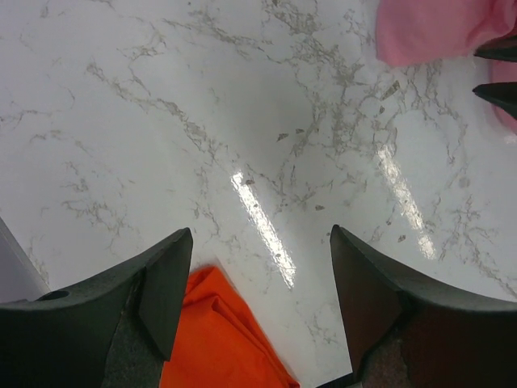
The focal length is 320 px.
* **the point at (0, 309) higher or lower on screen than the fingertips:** lower
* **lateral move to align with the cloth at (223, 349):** left: 4.5 cm
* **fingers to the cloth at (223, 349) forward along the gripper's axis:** 1.5 cm
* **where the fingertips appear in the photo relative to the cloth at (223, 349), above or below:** above
